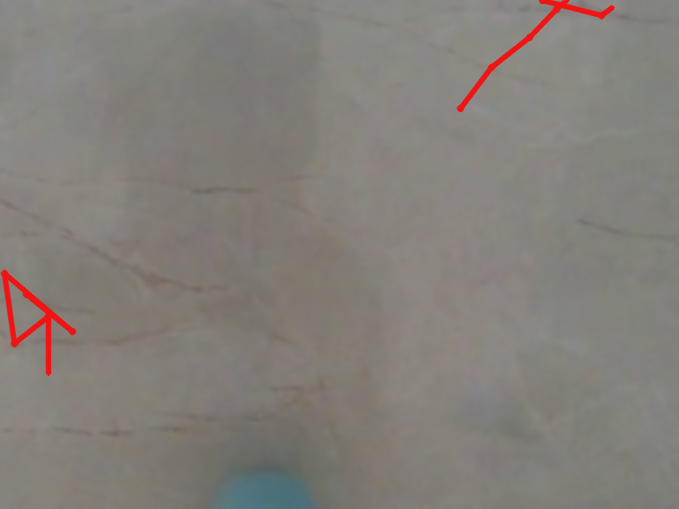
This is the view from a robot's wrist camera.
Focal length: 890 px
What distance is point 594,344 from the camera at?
The camera is 13.5 cm from point 594,344.
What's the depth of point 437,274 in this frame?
About 12.9 cm from the camera.
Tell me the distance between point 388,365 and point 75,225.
It comes to 4.9 cm.
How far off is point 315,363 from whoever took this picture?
12.9 cm or so.
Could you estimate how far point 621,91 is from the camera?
12.9 cm or so.
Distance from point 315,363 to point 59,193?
Around 4.3 cm, point to point.
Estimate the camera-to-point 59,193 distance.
I'd estimate 12.0 cm.
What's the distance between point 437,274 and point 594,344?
About 2.6 cm.
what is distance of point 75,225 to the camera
It's about 12.1 cm away.
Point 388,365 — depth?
13.1 cm or so.
